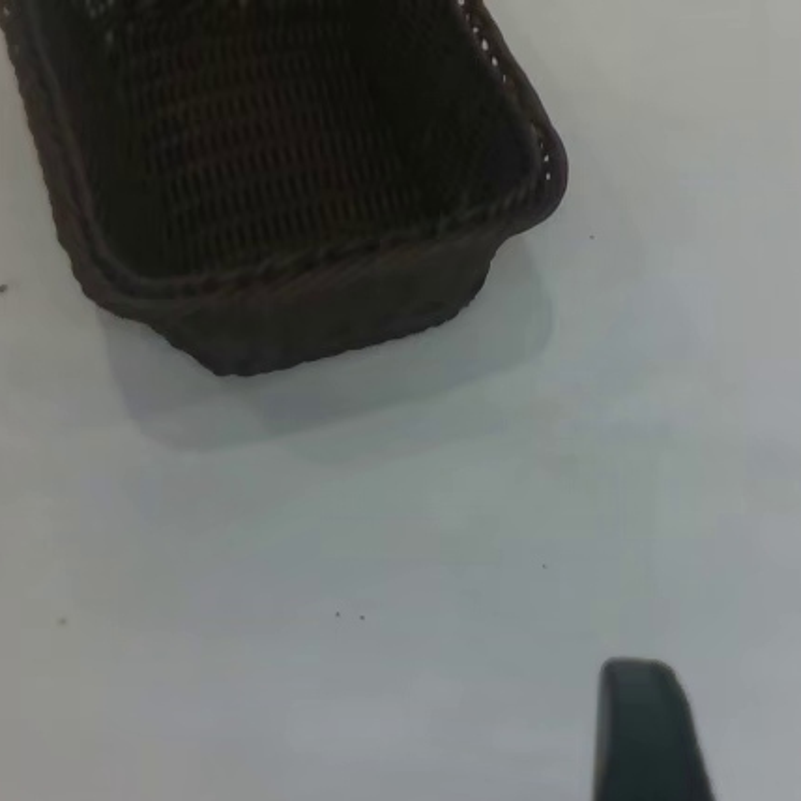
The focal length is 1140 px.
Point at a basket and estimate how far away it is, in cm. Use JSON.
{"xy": [281, 169], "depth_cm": 56.6}
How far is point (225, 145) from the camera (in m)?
0.572
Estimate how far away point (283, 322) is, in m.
0.473
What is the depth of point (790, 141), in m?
0.610
